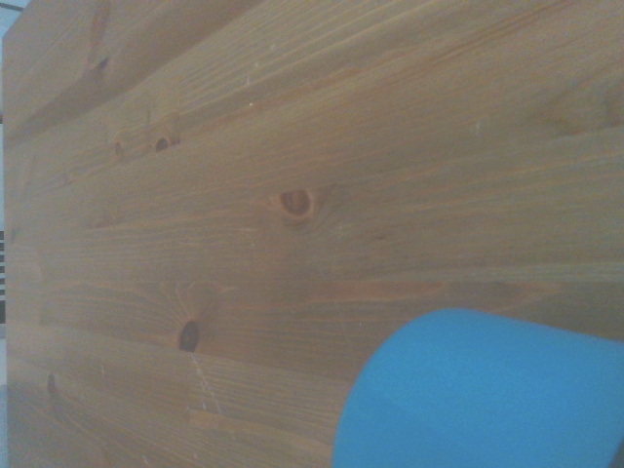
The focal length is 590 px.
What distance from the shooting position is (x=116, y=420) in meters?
0.464

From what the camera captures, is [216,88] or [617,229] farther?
[216,88]

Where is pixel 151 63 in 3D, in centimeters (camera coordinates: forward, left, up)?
(42.6, 11.5, 12.2)

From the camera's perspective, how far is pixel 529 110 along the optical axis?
8.04 inches

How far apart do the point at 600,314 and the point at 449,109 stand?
93mm

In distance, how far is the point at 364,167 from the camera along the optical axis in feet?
0.864

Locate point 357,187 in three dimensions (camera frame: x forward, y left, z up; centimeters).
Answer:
(26.6, -2.0, 2.1)

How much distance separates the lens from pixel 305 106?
11.61 inches

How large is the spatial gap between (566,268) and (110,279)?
1.232 feet

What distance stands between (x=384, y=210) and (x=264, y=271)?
0.092 metres

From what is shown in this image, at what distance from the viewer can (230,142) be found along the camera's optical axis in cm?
34.7

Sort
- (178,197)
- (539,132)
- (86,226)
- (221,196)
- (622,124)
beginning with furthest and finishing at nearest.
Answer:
(86,226), (178,197), (221,196), (539,132), (622,124)

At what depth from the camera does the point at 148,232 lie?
0.427 meters

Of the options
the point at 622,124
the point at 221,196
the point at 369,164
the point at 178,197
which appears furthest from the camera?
the point at 178,197

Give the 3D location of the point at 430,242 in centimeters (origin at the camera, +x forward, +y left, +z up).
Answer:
(23.5, -4.7, -0.3)

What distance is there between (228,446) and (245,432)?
21mm

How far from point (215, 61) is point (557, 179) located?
0.231m

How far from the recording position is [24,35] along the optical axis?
670 mm

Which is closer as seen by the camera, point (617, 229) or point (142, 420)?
point (617, 229)

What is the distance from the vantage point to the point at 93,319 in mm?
505

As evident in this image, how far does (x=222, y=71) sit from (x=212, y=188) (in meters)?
0.070

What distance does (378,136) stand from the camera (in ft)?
0.843

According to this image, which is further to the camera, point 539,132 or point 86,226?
point 86,226
